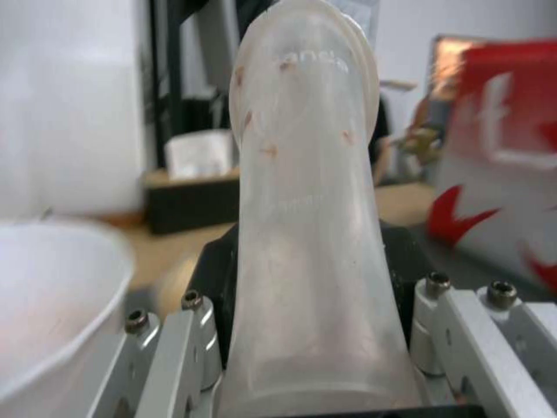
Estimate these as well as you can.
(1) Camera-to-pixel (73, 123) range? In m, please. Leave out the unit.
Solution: 0.499
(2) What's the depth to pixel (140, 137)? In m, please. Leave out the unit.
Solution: 0.543
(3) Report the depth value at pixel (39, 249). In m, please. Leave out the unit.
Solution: 0.284
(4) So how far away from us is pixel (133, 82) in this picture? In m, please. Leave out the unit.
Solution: 0.511
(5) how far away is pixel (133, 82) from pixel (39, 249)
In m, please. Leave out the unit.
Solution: 0.309
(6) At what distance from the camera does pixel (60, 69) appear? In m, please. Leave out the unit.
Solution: 0.470
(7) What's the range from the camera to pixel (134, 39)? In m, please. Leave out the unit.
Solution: 0.494
